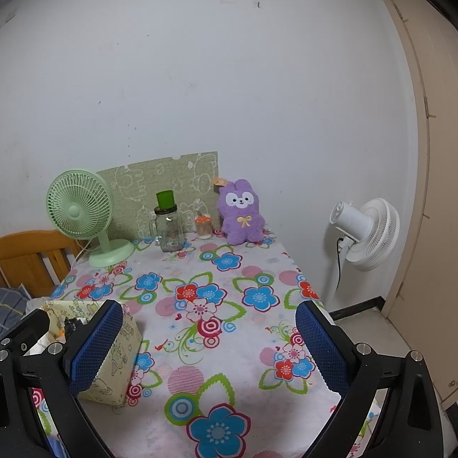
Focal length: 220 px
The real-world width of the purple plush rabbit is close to 11.7 cm.
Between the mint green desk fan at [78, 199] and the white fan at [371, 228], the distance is 93.2 cm.
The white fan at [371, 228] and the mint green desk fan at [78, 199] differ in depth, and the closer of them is the mint green desk fan.
